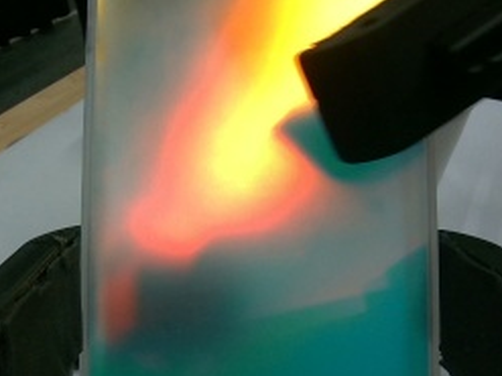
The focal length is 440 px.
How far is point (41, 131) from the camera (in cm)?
44.8
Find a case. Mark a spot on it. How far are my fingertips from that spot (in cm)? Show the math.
Where the fingertips would meet: at (252, 269), depth: about 11.4 cm
Case: at (257, 301), depth: about 8.1 cm
Forward = object depth - fingertip depth = 8.1 - 11.4 = -3.3 cm
Right of the fingertips: about -0.2 cm
Down from the fingertips: about 0.4 cm
Straight-line distance = sqrt(forward^2 + right^2 + down^2) = sqrt((-3.3)^2 + (-0.2)^2 + 0.4^2) = 3.3 cm
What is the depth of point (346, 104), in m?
0.08
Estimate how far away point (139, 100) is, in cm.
8.3
